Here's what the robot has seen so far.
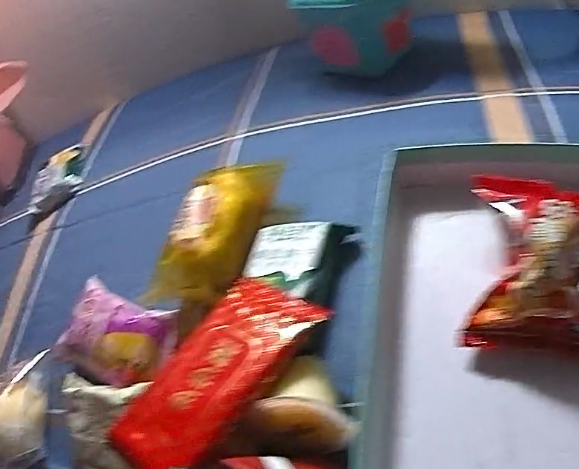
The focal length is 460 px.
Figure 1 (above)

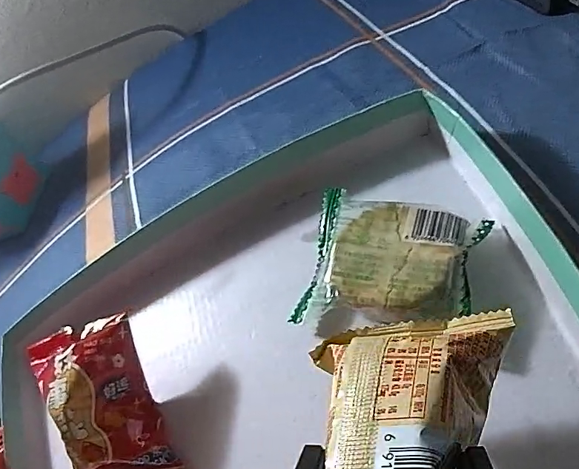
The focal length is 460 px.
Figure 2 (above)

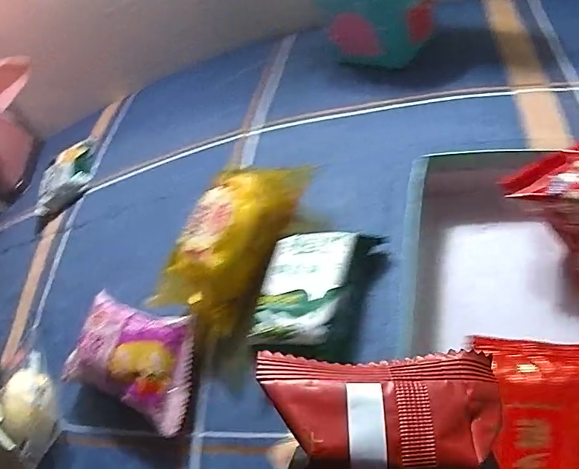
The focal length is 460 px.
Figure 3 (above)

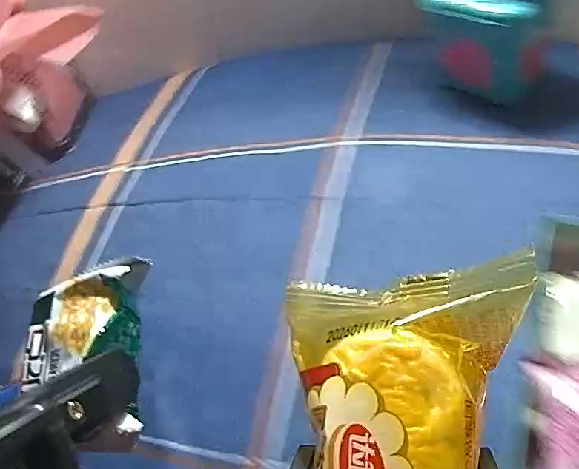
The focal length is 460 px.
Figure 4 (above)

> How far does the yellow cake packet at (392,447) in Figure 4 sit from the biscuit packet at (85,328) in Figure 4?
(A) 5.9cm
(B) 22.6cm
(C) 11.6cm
C
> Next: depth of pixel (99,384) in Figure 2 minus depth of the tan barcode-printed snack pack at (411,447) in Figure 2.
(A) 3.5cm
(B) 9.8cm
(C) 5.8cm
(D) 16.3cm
B
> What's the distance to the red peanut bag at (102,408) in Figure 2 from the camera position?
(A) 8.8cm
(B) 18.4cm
B
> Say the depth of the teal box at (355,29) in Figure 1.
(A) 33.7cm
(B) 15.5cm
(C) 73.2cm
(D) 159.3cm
A
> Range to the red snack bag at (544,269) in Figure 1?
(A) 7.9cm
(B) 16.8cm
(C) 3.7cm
B
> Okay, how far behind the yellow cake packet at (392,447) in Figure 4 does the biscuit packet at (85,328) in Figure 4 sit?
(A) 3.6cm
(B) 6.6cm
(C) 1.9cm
B
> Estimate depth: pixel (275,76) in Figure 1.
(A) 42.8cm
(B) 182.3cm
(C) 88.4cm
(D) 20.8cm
A
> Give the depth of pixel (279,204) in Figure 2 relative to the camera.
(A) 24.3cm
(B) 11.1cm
A
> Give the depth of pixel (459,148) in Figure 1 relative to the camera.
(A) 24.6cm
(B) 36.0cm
A
